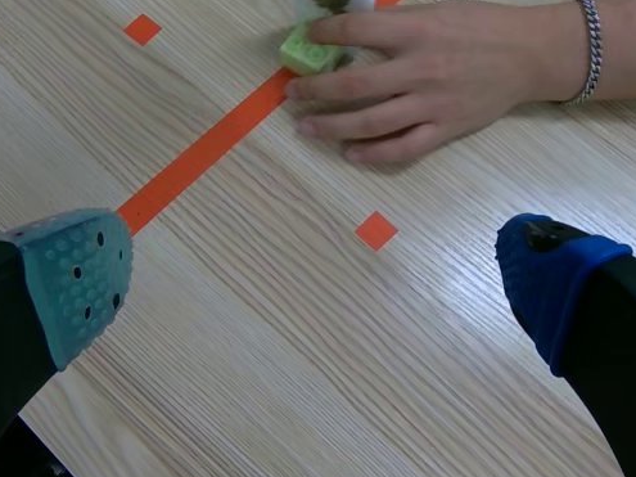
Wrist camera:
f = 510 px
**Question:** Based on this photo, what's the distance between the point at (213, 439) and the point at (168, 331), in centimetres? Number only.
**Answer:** 6

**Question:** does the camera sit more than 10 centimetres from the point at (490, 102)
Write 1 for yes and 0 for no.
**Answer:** 1

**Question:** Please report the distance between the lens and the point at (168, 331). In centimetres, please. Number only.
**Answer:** 30

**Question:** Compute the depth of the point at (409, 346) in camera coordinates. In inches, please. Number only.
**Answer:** 12

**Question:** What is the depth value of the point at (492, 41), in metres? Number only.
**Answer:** 0.29

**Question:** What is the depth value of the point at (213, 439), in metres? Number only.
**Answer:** 0.28

